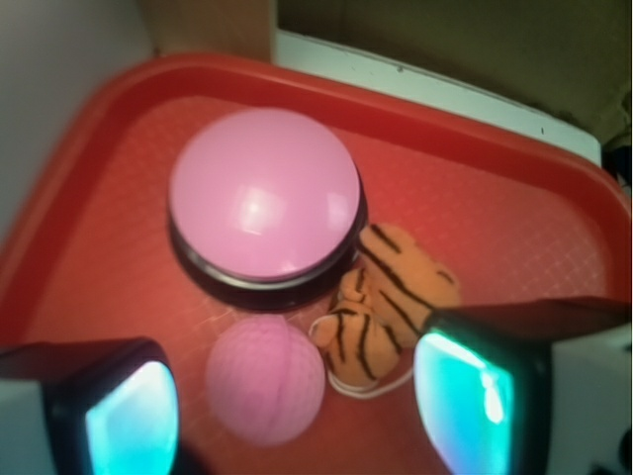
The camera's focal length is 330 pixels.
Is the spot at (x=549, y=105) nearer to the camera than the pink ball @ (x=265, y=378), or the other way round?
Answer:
The pink ball @ (x=265, y=378)
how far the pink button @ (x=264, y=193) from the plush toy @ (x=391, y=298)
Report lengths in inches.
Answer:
2.2 in
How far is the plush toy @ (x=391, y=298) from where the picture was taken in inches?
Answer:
4.2 in
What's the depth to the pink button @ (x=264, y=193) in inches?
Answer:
4.6 in
